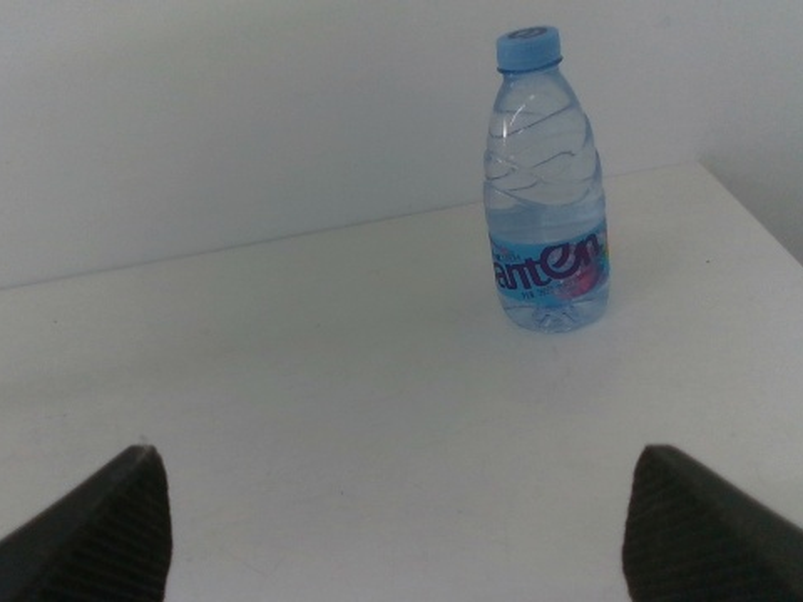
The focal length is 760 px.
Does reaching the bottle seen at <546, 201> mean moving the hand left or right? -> right
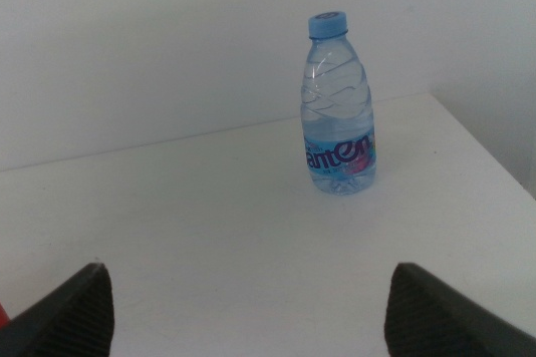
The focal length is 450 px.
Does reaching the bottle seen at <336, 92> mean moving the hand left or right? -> right
